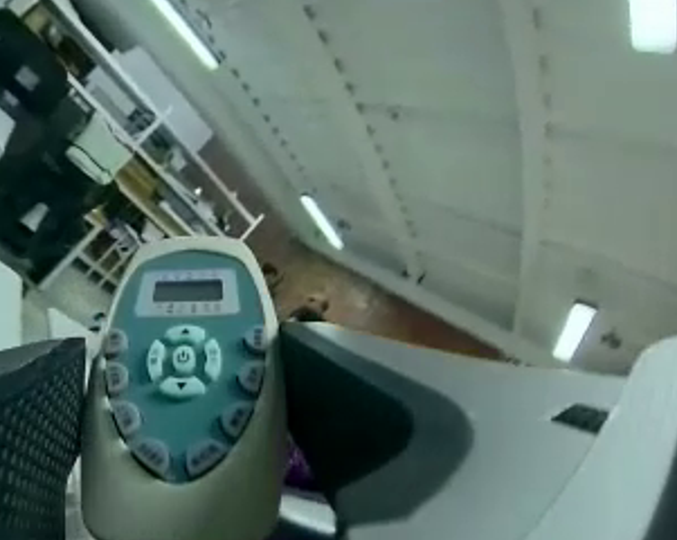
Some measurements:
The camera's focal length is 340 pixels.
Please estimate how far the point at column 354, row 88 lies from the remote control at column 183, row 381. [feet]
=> about 10.3 feet
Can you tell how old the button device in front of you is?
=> No, I can't tell its age from what I see.
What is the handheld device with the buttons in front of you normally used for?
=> It is normally used to control another device from a distance by pressing its buttons.
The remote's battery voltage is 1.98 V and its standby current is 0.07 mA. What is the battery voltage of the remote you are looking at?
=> The remote's battery voltage is 1.98 V.
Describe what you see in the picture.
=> A beige remote control with a teal button panel and a small display is close to the camera between dark gripper fingers, in a tilted view of a room with cluttered shelves and ceiling lights.
